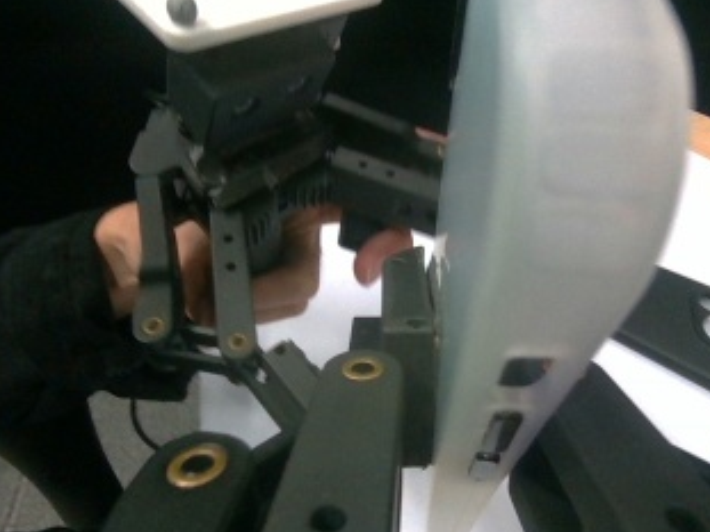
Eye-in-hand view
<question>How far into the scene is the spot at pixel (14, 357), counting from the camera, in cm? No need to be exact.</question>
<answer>I'd estimate 25 cm.</answer>
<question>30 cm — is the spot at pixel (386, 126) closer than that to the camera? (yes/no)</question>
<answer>Yes</answer>
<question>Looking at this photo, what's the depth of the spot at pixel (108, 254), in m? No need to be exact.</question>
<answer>It's 0.24 m away.</answer>
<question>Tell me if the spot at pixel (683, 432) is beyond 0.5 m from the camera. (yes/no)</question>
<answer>No</answer>
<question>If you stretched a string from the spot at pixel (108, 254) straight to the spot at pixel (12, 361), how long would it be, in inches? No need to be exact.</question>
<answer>Roughly 3 in.</answer>
